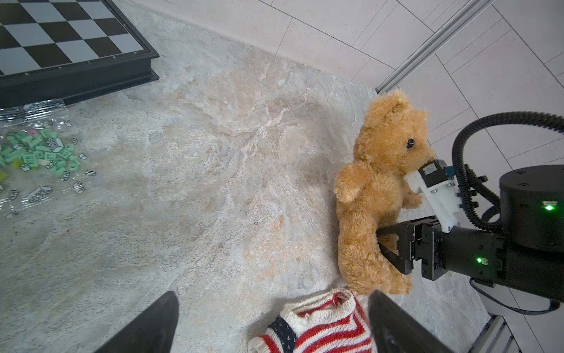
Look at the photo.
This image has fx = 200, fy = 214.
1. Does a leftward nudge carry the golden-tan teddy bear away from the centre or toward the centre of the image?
toward the centre
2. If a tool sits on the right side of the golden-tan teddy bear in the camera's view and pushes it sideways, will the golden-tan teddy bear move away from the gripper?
no
